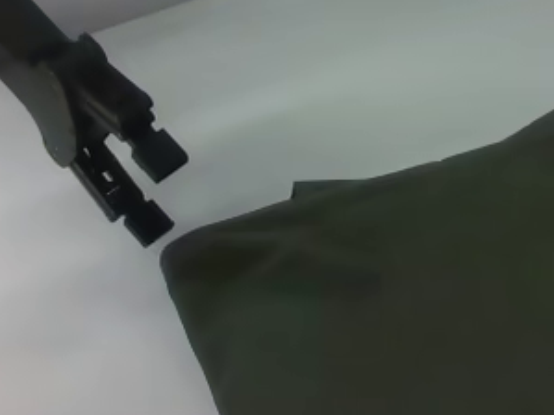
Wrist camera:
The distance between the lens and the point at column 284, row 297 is five hundred thirty-seven millimetres.
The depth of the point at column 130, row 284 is five hundred ninety-four millimetres.
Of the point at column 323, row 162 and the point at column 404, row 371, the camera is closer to the point at column 404, row 371.
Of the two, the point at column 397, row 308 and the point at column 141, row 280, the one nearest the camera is the point at column 397, row 308.
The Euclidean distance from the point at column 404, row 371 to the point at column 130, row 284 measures one hundred seventy-six millimetres.
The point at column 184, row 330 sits five hundred forty-seven millimetres from the camera.
